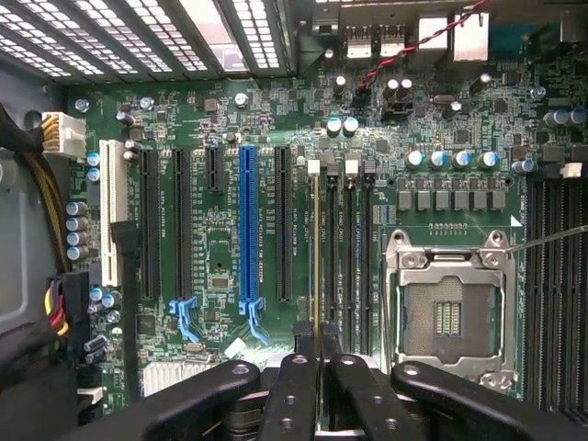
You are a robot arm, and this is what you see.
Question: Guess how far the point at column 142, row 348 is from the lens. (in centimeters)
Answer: 22.5

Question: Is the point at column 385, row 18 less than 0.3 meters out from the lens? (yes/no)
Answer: Yes.

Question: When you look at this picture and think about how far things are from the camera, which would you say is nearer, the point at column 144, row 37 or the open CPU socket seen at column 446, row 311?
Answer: point at column 144, row 37

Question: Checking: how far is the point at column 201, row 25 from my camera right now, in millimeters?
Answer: 157

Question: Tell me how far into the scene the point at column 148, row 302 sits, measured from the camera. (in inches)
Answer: 8.8

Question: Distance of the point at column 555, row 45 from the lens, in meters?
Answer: 0.185

